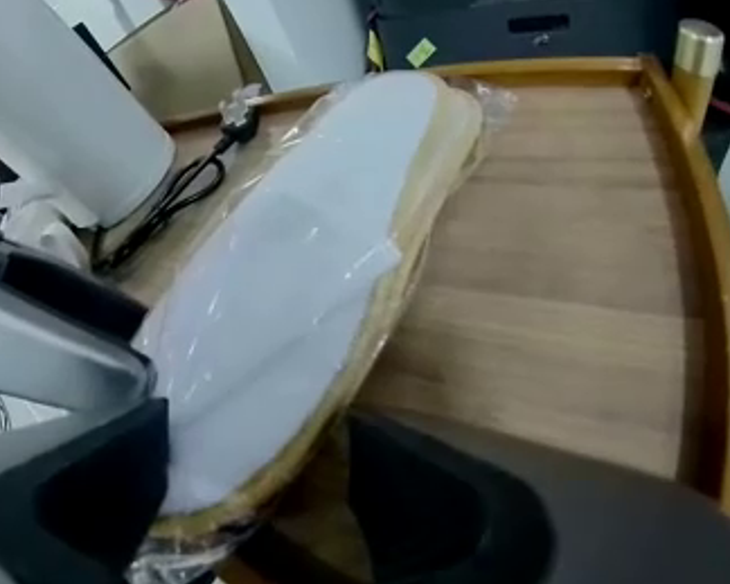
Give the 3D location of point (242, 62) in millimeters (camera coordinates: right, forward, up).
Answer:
(-215, 534, 443)

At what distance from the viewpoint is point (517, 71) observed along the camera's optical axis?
0.183 meters

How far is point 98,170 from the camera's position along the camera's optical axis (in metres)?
0.234

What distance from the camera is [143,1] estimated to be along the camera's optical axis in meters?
0.752

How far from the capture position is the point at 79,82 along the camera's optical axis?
189mm

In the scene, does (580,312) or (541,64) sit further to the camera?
(541,64)

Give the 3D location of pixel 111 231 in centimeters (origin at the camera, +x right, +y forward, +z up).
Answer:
(-25.1, 27.5, 5.7)

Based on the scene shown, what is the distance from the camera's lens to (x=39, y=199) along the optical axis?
205 millimetres

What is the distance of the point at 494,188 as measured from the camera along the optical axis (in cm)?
16.3

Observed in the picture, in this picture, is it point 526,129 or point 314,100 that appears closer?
point 526,129

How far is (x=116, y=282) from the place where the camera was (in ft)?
0.733

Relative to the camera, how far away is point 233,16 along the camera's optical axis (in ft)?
1.496

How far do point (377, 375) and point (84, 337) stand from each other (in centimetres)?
11.0

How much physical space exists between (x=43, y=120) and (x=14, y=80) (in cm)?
4.3

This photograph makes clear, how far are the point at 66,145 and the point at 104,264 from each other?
115mm

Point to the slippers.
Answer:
[300,276]

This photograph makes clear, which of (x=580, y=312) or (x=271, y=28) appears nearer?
(x=580, y=312)

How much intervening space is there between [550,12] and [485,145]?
0.510 m
